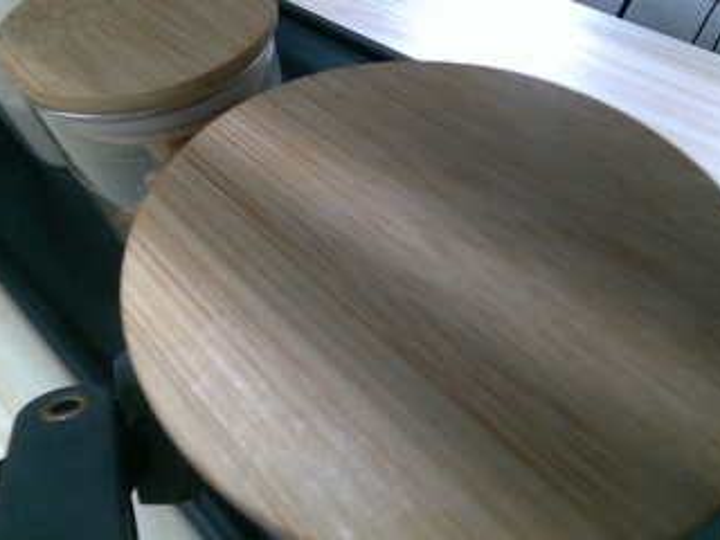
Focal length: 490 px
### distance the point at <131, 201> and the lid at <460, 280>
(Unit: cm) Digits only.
10.4

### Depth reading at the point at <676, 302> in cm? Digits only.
6.4

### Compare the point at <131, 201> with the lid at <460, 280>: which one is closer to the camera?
lid at <460, 280>

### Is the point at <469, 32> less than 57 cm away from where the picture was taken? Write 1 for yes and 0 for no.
1

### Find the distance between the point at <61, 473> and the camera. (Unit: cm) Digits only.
6.1

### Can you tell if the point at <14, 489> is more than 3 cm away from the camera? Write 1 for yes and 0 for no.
1

